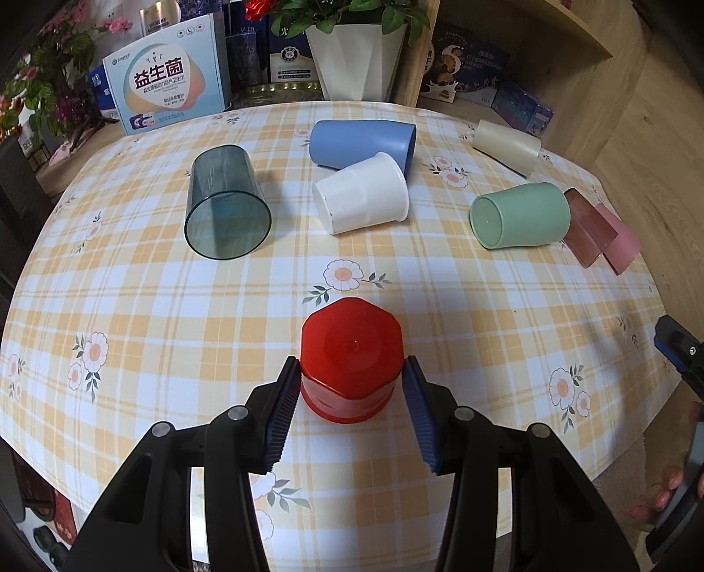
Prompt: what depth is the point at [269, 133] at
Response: approx. 32.5 cm

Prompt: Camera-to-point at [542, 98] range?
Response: approx. 44.1 cm

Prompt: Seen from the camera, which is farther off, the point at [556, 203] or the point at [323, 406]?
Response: the point at [556, 203]

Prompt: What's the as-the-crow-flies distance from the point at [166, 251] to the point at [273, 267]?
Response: approx. 11.4 cm

